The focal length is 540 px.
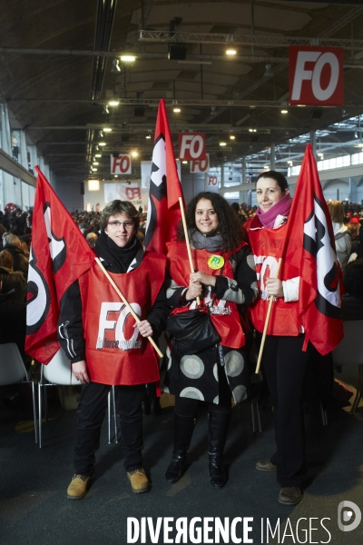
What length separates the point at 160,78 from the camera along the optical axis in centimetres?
1722

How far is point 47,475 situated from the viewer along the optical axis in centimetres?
319

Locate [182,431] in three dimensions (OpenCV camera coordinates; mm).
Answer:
(8, 886, 3018)

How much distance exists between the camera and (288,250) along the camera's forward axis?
2.88 meters

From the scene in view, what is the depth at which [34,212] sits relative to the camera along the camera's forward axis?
3121mm

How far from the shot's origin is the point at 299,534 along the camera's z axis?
2609mm

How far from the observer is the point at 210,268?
9.46ft

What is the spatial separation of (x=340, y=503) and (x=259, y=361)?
863mm

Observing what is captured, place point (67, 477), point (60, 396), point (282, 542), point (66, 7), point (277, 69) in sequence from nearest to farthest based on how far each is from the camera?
1. point (282, 542)
2. point (67, 477)
3. point (60, 396)
4. point (66, 7)
5. point (277, 69)

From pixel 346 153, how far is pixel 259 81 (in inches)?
361

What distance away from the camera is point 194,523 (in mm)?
2699

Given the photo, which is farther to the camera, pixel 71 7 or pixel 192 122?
pixel 192 122

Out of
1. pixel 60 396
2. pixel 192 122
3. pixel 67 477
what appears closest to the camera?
pixel 67 477

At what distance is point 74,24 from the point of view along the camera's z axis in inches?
423

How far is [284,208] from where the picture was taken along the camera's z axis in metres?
2.91

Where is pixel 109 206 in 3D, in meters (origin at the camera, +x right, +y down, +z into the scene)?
(-0.38, -0.35, 2.89)

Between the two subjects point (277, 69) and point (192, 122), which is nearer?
point (277, 69)

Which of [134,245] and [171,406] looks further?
[171,406]

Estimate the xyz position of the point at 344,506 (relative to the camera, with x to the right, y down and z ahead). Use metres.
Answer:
(0.85, 1.21, 2.82)

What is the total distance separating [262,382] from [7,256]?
2.55m

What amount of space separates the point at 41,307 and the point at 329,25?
11.1 metres

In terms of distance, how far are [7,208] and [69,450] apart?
13431 millimetres

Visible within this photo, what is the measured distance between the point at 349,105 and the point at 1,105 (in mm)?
10501
